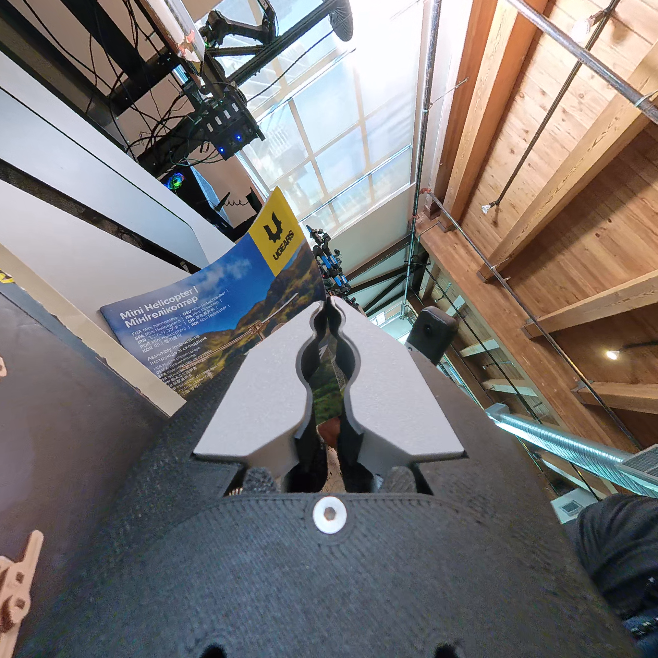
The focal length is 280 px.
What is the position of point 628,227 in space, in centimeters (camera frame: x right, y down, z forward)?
(276.2, -93.3, 254.5)

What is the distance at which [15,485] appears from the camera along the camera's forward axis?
70mm

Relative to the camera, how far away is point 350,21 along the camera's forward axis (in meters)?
1.808

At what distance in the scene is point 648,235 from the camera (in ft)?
7.989

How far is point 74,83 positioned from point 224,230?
891 millimetres

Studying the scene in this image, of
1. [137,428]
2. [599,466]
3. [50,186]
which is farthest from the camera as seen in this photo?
[599,466]

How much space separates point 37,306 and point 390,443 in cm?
13.4

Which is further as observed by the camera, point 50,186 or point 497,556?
point 50,186

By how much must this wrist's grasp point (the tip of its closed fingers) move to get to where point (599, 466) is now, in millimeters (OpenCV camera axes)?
(3421, 1750, 3334)

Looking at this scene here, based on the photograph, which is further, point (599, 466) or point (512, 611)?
point (599, 466)

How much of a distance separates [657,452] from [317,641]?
4452 mm

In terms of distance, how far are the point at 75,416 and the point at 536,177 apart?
428.3 centimetres

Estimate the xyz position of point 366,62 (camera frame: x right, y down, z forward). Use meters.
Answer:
(0.344, -2.458, 2.550)

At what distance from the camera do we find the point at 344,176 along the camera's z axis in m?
3.696

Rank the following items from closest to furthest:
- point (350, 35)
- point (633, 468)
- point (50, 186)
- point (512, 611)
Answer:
point (512, 611), point (50, 186), point (350, 35), point (633, 468)

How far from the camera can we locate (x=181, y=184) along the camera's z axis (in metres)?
1.757

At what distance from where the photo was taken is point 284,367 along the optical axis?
89mm

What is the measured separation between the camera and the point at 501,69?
98.76 inches

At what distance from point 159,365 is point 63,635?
6.18 inches

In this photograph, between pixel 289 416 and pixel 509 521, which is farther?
pixel 289 416

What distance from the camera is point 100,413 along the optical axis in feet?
0.323

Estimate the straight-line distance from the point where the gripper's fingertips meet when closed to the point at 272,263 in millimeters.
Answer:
49

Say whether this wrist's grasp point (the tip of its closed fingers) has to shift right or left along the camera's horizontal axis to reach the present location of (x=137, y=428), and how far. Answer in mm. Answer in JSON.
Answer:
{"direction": "left", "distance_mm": 75}

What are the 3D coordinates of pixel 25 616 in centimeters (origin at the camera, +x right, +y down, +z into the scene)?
(-6.6, 6.3, 6.0)

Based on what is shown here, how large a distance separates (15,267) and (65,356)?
0.209 ft

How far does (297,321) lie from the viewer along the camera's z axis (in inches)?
4.37

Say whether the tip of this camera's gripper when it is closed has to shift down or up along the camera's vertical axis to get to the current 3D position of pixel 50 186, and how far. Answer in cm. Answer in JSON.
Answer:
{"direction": "up", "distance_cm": 8.5}
